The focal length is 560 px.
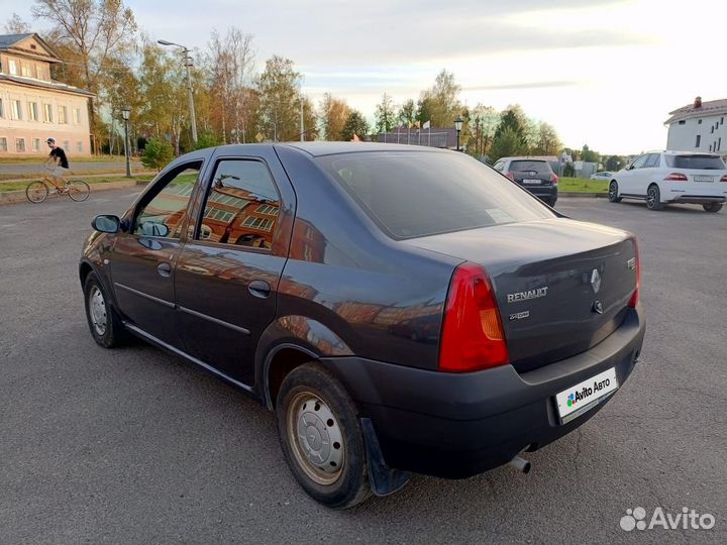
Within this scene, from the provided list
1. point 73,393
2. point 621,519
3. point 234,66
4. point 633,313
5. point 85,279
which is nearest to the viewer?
point 621,519

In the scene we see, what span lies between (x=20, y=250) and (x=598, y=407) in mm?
9869

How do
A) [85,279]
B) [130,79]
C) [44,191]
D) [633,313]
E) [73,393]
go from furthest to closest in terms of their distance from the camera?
[130,79], [44,191], [85,279], [73,393], [633,313]

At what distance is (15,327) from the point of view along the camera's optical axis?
5402 millimetres

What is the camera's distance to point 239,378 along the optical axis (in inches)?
125

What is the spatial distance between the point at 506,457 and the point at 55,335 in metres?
4.50

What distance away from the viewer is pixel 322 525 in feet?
8.32

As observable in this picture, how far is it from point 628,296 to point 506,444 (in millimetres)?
1256

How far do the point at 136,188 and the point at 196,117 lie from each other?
33.9 metres

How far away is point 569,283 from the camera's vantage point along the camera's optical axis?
2.44m

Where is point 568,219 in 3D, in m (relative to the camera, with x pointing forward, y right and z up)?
(3.32, 1.22, 0.31)

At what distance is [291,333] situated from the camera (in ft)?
8.59

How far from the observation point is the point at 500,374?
7.20ft

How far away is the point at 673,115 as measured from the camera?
67.6 metres

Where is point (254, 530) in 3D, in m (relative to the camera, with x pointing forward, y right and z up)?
(2.50, -0.48, -1.15)

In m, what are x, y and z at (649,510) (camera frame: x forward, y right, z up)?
(2.63, 1.35, -1.12)

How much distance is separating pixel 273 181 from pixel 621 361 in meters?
2.01

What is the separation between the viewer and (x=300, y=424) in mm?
2744

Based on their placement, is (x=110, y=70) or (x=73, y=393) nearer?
(x=73, y=393)

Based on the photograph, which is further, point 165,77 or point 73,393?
point 165,77

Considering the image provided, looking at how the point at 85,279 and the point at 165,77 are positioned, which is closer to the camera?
the point at 85,279

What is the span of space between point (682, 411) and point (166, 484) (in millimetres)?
3167

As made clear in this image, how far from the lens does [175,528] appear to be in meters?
2.52
